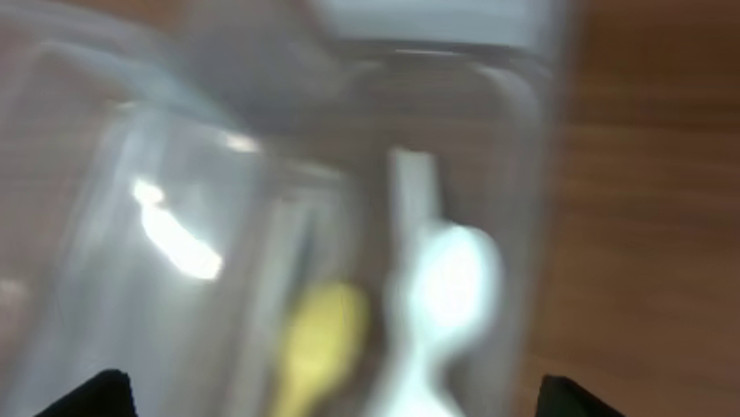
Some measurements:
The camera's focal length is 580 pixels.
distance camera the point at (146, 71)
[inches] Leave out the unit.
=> 10.7
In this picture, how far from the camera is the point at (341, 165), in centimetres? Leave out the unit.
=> 28.7
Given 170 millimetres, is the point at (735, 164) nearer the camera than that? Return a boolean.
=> False
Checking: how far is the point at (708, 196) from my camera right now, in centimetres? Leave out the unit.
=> 23.5
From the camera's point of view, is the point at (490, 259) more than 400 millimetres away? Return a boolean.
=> False
